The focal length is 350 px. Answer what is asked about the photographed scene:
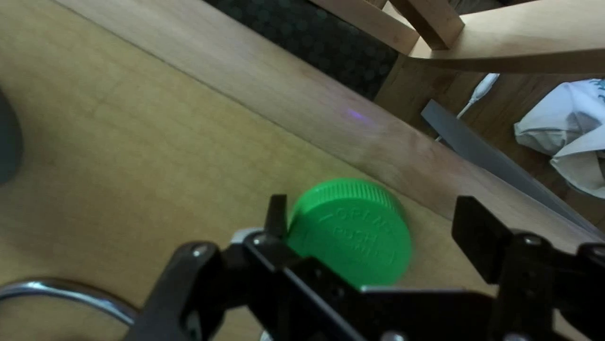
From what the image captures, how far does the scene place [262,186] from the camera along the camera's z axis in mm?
171

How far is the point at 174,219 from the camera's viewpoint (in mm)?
180

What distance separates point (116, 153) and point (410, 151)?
0.141 meters

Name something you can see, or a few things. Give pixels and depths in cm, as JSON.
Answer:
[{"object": "table", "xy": [155, 137], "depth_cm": 16.1}, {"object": "green lid", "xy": [351, 237], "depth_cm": 15.9}]

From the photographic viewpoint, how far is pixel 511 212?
177 mm

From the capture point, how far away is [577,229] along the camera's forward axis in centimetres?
19.2

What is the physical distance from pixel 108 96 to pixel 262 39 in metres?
0.073

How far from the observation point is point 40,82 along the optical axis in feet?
0.500

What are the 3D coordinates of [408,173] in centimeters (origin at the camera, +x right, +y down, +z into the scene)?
(5.0, 0.1, 16.7)

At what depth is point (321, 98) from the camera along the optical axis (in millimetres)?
156

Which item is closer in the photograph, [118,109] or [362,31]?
[118,109]

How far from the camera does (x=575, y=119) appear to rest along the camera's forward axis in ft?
2.727

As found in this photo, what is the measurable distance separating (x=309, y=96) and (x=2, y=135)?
134mm

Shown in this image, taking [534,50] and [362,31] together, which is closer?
[534,50]

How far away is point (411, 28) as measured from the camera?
1.449ft

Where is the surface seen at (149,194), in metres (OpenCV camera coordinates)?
(-0.078, 0.012, 0.175)

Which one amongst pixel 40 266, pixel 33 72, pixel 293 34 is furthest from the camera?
pixel 293 34

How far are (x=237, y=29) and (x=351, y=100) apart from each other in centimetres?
6.0
